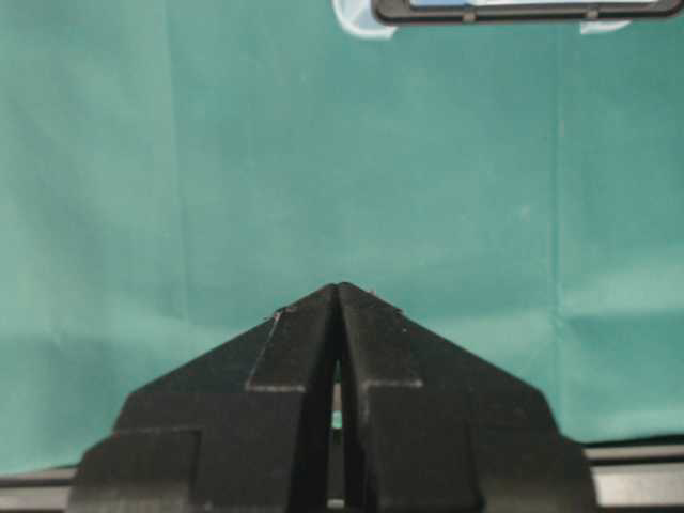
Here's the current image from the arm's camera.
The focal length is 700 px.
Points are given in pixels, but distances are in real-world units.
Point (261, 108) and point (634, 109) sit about 21.5 cm from each other.
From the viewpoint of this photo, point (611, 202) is 41.2 cm away.
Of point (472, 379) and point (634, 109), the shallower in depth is point (472, 379).
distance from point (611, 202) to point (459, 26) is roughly 13.7 cm
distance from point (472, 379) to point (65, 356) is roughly 38.8 cm
